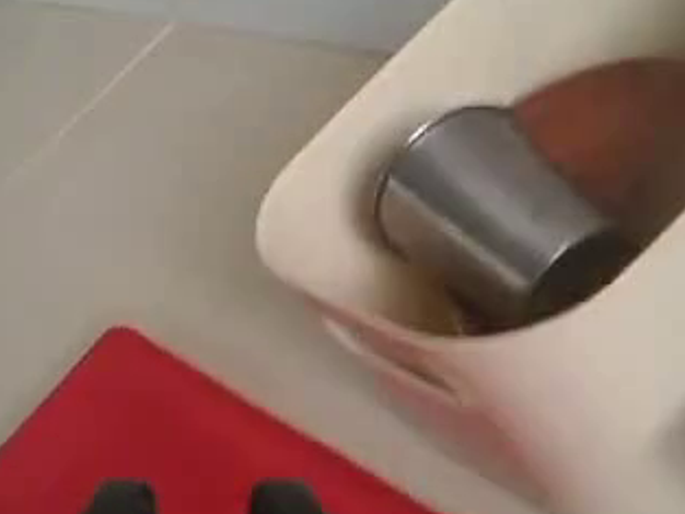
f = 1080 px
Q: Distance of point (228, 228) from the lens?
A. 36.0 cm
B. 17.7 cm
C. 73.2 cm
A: C
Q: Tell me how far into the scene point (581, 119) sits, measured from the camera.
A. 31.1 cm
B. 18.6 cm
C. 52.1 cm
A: C
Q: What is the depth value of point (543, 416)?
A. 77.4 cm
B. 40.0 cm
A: B
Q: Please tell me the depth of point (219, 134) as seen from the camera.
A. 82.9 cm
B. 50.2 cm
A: A
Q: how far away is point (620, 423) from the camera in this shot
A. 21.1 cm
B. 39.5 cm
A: B
